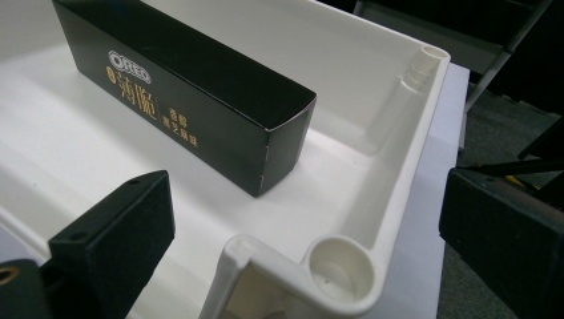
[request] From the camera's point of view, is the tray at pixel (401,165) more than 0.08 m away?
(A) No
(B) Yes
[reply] (B)
